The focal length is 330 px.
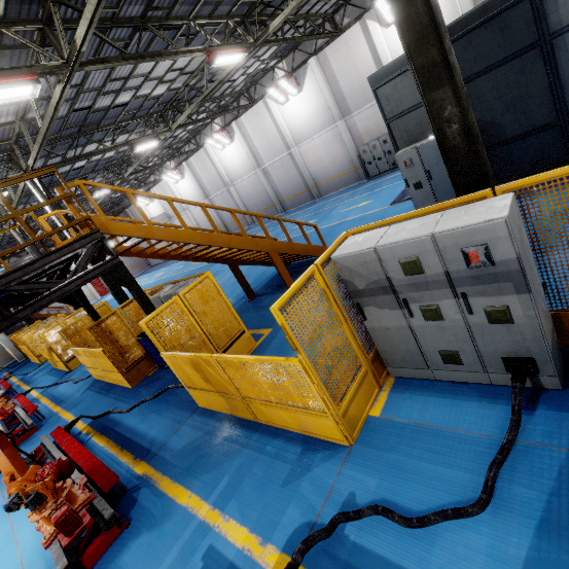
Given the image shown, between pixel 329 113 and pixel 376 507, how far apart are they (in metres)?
21.5

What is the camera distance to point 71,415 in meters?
10.8

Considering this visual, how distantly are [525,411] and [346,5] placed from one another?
2074 cm

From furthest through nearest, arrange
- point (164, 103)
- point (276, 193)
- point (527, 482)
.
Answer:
point (276, 193) > point (164, 103) > point (527, 482)

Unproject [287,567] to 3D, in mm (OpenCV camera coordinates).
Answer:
(32, 2506, 3035)

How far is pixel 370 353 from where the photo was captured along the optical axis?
504cm

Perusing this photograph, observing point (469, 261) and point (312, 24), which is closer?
point (469, 261)

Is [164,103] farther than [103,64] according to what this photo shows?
Yes

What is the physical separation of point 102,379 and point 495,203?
43.7 feet

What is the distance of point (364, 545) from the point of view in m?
3.38

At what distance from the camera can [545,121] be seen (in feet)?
25.8

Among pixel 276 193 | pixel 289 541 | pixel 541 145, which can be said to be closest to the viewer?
pixel 289 541

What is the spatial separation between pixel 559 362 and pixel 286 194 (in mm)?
23934

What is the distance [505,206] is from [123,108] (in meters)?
17.1

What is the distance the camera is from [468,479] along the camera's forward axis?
3.39m

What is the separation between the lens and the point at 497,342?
12.3 ft

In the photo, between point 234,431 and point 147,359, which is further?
point 147,359

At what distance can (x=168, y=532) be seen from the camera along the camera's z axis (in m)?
4.79

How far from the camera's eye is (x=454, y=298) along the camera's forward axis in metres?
3.75

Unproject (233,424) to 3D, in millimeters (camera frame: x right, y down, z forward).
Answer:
(-934, 2543, 6160)

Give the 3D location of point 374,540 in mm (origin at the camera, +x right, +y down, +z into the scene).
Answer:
(897, 2546, 3376)

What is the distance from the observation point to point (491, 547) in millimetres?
2867

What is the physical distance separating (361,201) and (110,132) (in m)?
13.6
